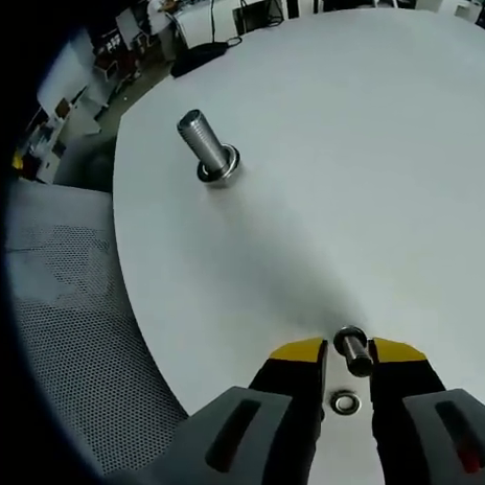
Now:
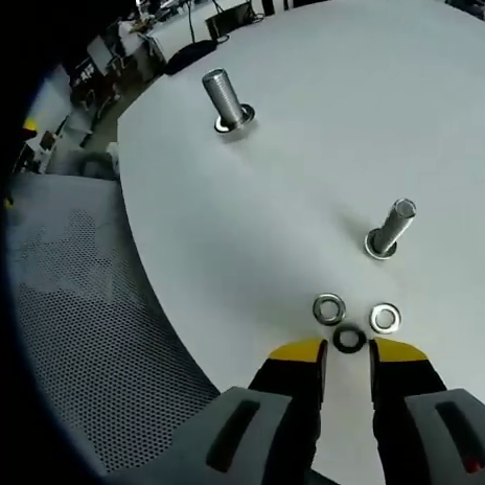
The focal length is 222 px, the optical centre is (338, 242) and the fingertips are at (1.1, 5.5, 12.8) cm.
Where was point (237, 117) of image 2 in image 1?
[221, 164]
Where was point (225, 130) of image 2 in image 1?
[208, 178]
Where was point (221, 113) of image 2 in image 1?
[202, 159]
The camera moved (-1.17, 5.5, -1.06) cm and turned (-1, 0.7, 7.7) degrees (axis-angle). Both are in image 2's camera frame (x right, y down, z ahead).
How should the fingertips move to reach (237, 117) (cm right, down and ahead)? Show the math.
In image 1: (221, 164)
Lens distortion: too large to triangulate
Estimated depth: about 14.6 cm
Right of the camera: about -8.2 cm
Down from the camera: about -10.2 cm
Offset = (right, down, depth) - fingertips = (-8.2, -10.2, 14.6) - (1.1, 5.5, 12.8) = (-9.3, -15.7, 1.8) cm
Between the fingers? no
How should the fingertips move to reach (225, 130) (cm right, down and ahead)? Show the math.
In image 1: (208, 178)
Lens distortion: too large to triangulate
Estimated depth: about 15.0 cm
Right of the camera: about -9.5 cm
Down from the camera: about -9.4 cm
Offset = (right, down, depth) - fingertips = (-9.5, -9.4, 15.0) - (1.1, 5.5, 12.8) = (-10.6, -14.9, 2.2) cm
Between the fingers? no
